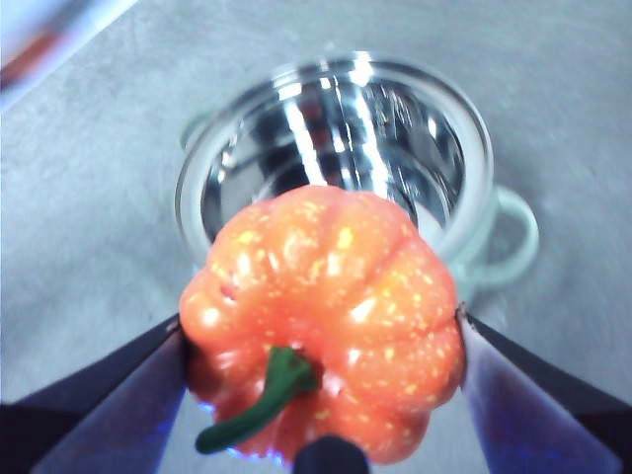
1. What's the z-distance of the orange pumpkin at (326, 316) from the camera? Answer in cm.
about 10.0 cm
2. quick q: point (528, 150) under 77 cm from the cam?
yes
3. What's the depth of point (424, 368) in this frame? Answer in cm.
about 9.6 cm
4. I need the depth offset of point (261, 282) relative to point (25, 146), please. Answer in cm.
about -55.9 cm
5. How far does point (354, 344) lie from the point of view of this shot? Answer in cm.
about 9.8 cm
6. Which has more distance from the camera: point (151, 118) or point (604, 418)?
point (151, 118)
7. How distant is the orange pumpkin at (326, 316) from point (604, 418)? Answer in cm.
about 5.5 cm
